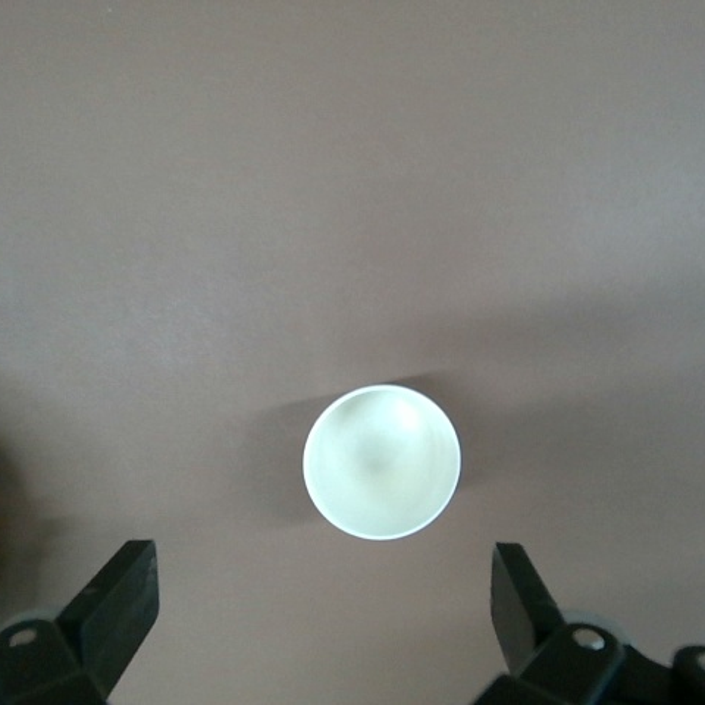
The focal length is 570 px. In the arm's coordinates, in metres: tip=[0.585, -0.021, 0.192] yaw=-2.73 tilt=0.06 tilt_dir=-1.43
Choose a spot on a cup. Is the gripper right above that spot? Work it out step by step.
Cup: at (382, 447)
Where the gripper would land: (339, 450)
Error right in the image ≈ 0.026 m
Error up in the image ≈ 0.000 m
Image right, in the arm's axes = (cos(yaw), sin(yaw)) = (cos(-2.73), sin(-2.73)) = (-0.916, -0.400)
Image up, in the arm's axes = (-sin(yaw), cos(yaw)) = (0.400, -0.916)
Move = error right · image right + error up · image up = 0.026 · (-0.916, -0.400) + 0.000 · (0.400, -0.916) = (-0.024, -0.010) m
New position = tip + move = (0.585, -0.021) + (-0.024, -0.010) = (0.561, -0.031) m
Distance to move = √((-0.024)² + (-0.010)²) = 0.026 m
Lined up (within 0.02 m)? 0.026 ≥ 0.02, so no
